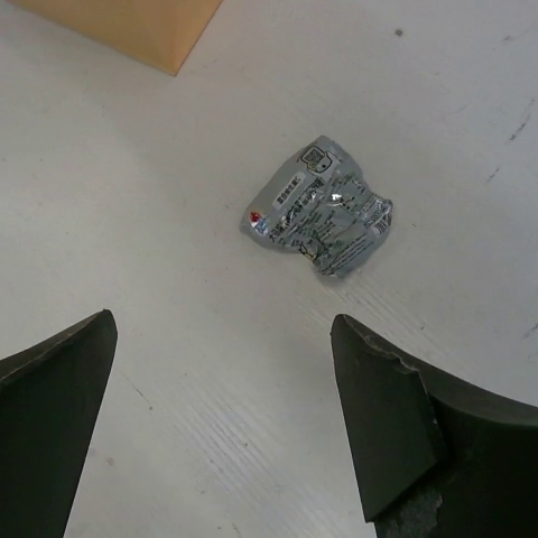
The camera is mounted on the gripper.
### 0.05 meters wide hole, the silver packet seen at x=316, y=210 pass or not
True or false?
False

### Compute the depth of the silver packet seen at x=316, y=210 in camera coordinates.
0.294 meters

